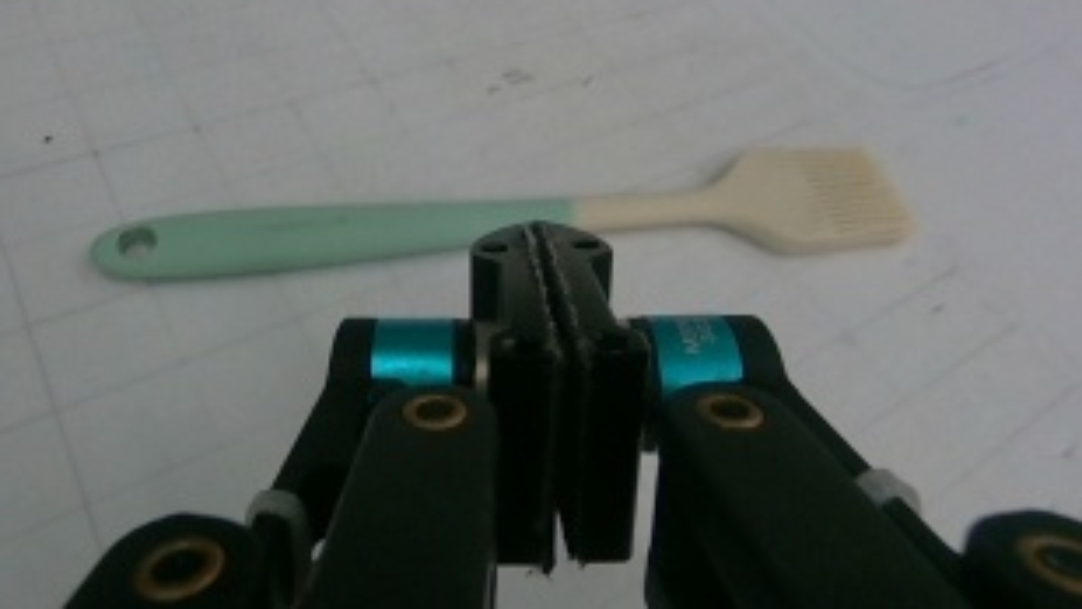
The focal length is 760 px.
Work out how long the green handle is. (in cm) A rough figure will do. Format: JSON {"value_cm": 11}
Which is the more distant of the spatula and the green handle? Format: JSON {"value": "spatula"}
